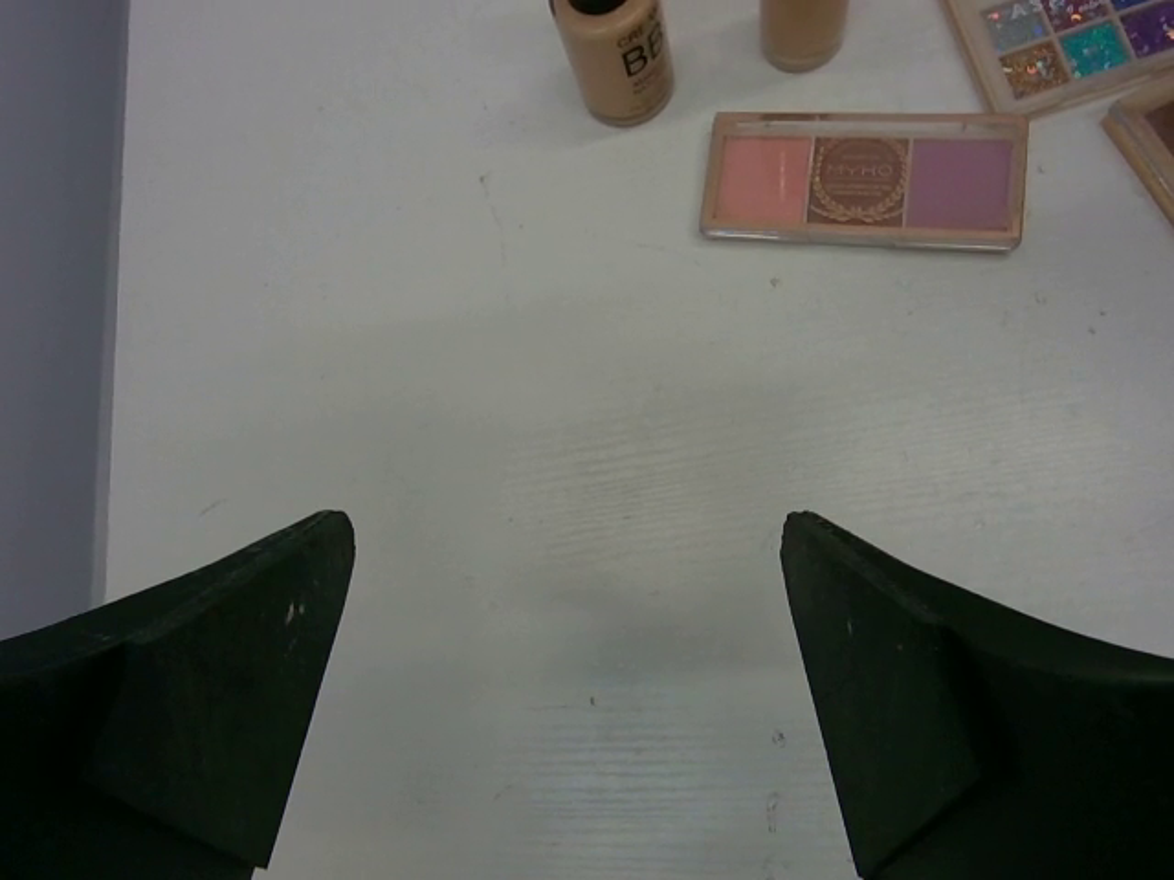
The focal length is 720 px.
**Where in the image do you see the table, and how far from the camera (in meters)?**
(x=365, y=369), 0.285 meters

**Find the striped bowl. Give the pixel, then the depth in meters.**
This image doesn't seem to have a striped bowl in it.

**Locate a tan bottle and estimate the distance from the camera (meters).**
(x=617, y=57), 0.240 meters

